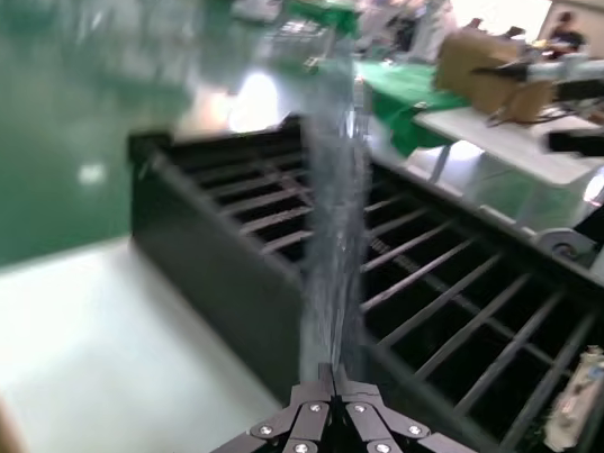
- Which object lies further away from the lens, the spot at pixel [427, 226] or the spot at pixel [133, 350]?
= spot at pixel [427, 226]
- For this image, determine the depth of the spot at pixel [418, 237]. Answer in m. Round it. Just the number.
= 0.55
- Which is nearer in depth, the spot at pixel [522, 452] or the spot at pixel [431, 81]?
= spot at pixel [522, 452]
- Give me the range from the camera to the spot at pixel [253, 314]. Answer in m. Round it. Just the number.
= 0.44
